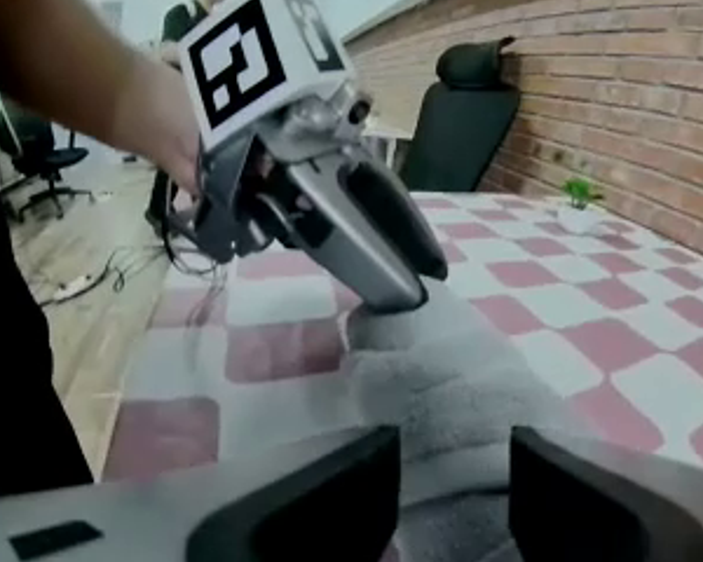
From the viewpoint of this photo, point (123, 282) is 73.9in away.
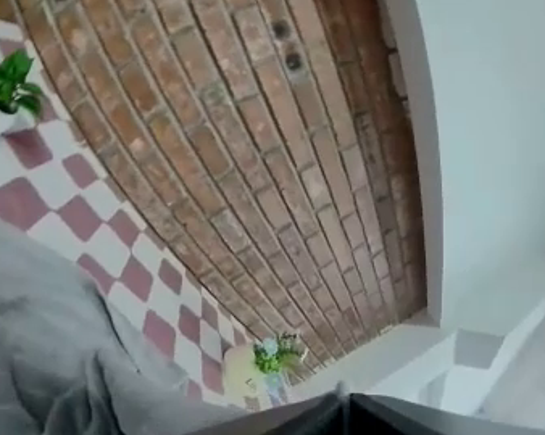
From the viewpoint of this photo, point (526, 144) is 20.6in away.
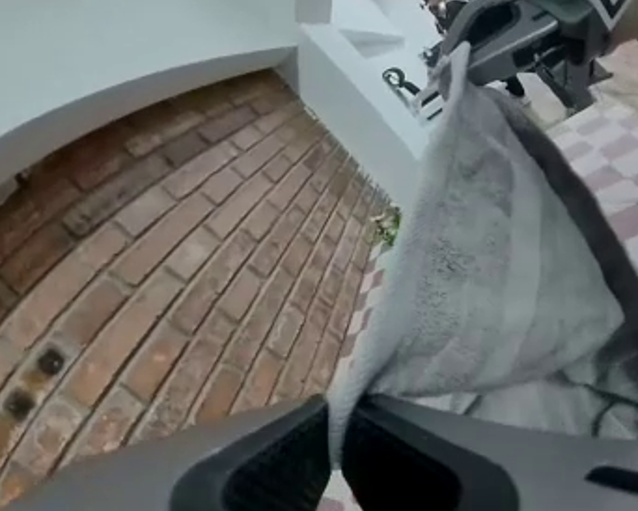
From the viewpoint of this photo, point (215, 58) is 21.6in away.
